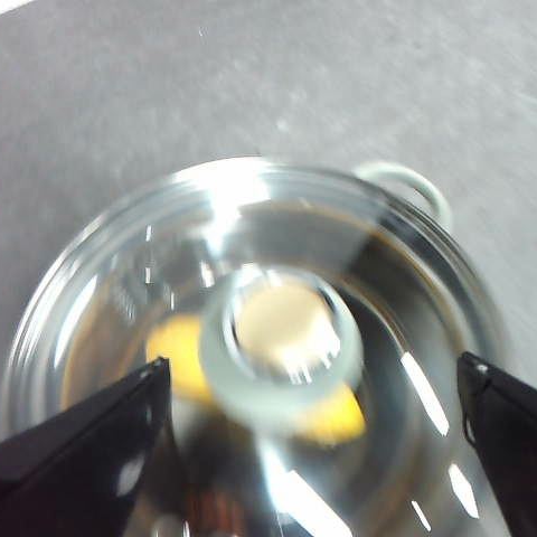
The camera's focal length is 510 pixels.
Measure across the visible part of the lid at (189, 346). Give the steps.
Physical span ≈ 24.5 cm
Edge pixels: (14, 345), (501, 350)
Span in the image = √((501 - 14)² + (350 - 345)²) = 487 px
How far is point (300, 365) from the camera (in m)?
0.199
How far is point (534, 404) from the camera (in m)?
0.101
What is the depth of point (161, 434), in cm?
31.1
